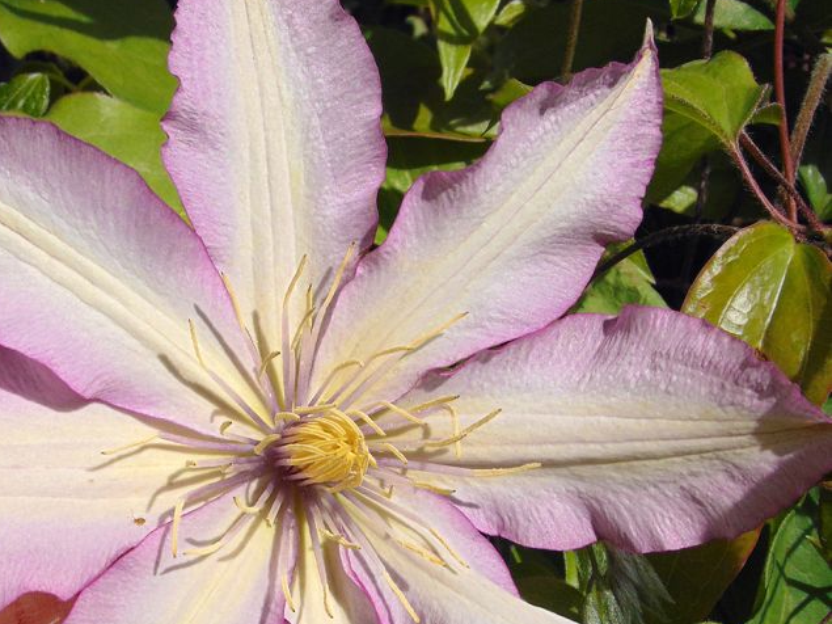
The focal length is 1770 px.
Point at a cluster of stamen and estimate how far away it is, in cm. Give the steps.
Position in the image: (317, 446)
Edges: (109, 454), (533, 466)
Apparent span = √((533 - 109)² + (466 - 454)²) = 424 px
Actual span ≈ 6.1 cm
Depth = focal length · actual span / apparent span = 1770 · 6.1 / 424 = 25.5 cm
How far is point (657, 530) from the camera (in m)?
0.240
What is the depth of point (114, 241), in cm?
24.0
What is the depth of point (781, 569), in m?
0.279
